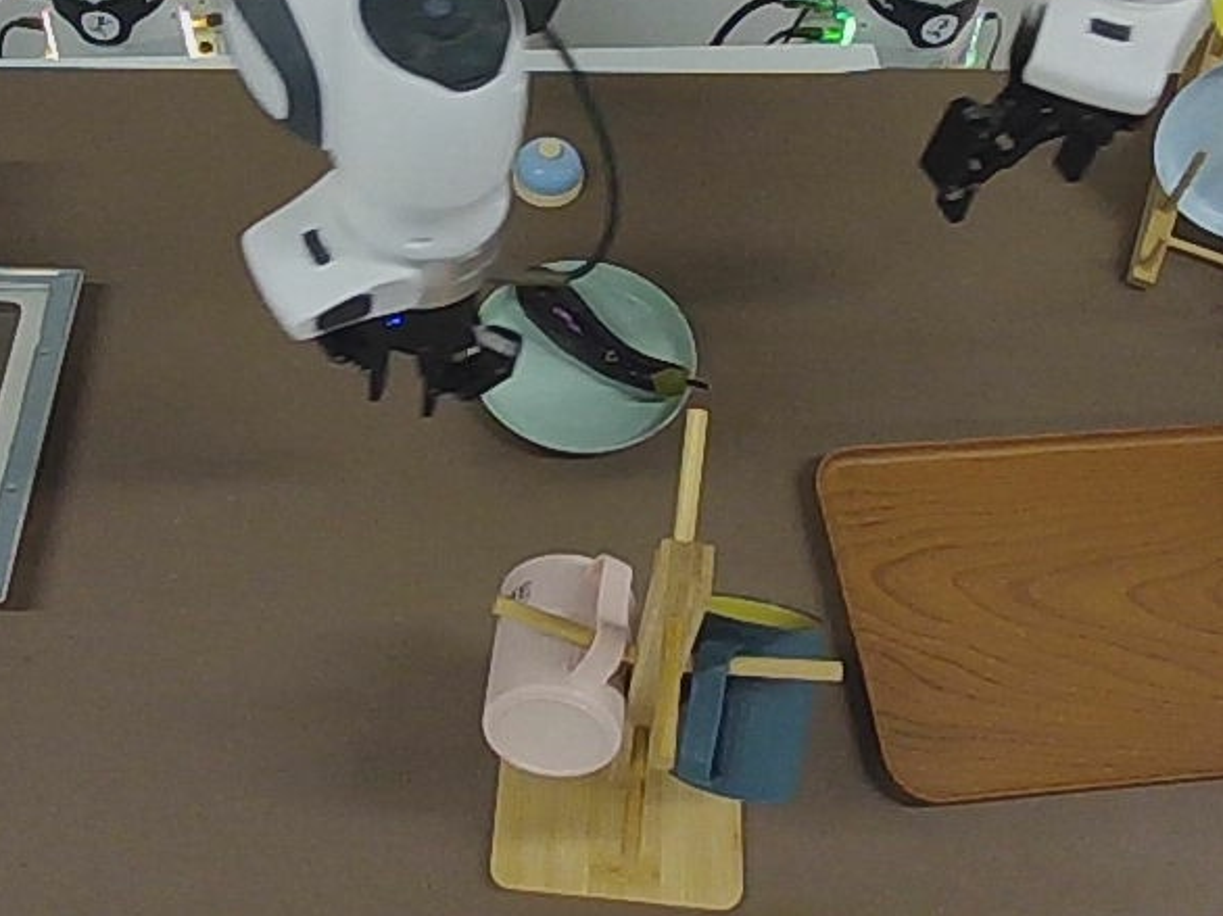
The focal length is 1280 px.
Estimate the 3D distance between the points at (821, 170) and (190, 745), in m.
0.726
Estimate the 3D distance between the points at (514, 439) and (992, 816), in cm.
42.5
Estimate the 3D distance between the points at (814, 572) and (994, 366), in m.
0.249
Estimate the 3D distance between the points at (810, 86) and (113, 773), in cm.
85.8
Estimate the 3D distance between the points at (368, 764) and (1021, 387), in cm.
59.2
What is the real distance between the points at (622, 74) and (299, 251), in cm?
67.4
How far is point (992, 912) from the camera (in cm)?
80.7
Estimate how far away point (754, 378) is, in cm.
104.4
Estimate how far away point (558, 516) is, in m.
0.969
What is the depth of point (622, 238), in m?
1.130
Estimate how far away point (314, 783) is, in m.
0.854
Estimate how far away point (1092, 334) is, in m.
1.072
